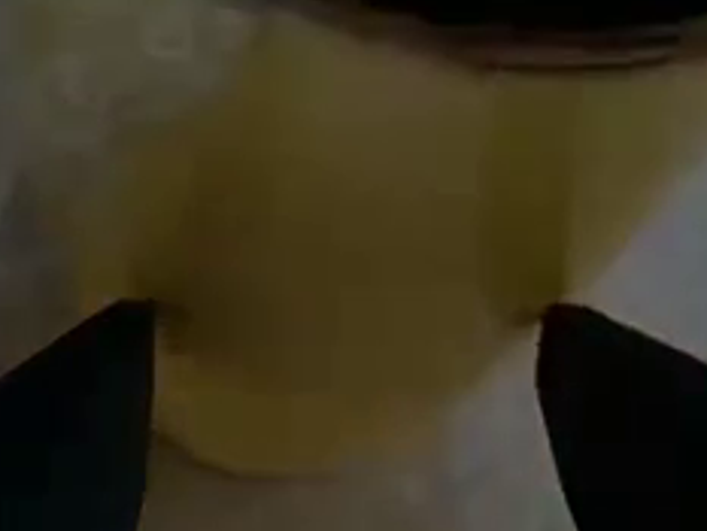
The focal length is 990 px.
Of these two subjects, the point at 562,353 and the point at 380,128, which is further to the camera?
the point at 562,353

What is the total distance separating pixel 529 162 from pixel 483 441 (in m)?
0.096

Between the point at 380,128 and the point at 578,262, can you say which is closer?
the point at 380,128

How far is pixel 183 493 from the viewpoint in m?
0.158

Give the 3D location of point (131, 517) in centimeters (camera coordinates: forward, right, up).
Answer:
(9.6, -2.2, -2.4)

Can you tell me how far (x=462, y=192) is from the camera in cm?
9.1

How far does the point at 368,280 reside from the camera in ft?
0.343

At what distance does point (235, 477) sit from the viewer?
0.162 meters

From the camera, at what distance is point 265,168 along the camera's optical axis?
0.297 ft

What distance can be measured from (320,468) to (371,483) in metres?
0.010

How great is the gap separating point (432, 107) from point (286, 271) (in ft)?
0.101

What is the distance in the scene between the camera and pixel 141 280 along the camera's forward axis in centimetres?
11.5

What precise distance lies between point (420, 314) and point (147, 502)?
0.068 metres

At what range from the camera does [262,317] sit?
0.113 meters

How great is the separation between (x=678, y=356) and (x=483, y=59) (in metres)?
0.035

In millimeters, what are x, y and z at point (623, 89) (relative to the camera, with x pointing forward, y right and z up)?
(86, 23, 15)

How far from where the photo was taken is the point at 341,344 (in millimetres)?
117

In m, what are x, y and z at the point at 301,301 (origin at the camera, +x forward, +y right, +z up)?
(0.109, -0.006, -0.004)

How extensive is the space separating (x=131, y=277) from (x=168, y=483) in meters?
0.055

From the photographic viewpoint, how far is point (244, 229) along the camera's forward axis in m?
0.100
